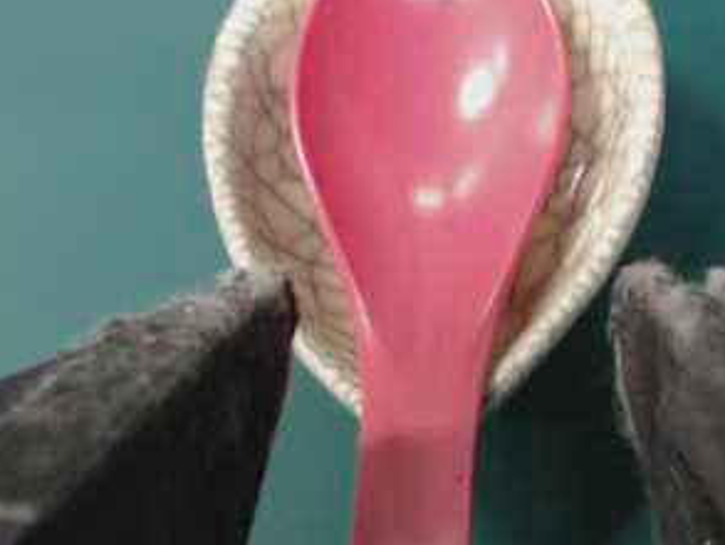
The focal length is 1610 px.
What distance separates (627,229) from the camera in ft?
0.674

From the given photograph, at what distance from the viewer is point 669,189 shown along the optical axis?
24.2 centimetres

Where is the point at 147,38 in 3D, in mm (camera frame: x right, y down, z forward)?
(-36, -39, 270)

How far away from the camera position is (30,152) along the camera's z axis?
25.8 cm

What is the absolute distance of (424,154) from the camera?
222mm

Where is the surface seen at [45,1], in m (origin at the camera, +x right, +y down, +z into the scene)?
(-0.054, -0.046, 0.278)

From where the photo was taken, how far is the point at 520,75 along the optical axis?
224mm

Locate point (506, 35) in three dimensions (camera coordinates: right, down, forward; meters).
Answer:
(0.020, -0.034, 0.228)

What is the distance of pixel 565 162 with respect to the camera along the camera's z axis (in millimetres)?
228

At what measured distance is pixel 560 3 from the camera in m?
0.234

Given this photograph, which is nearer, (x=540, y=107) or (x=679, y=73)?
(x=540, y=107)

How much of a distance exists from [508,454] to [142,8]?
107 mm

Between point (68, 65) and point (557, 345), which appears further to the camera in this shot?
point (68, 65)

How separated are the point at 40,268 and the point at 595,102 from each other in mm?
86

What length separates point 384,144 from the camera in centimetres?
22.3

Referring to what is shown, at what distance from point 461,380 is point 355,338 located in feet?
0.086

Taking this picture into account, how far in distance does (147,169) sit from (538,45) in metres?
0.067

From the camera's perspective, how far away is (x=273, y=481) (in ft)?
0.716

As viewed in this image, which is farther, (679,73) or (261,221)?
(679,73)

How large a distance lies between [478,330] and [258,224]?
0.038m

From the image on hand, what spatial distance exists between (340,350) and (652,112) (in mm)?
52
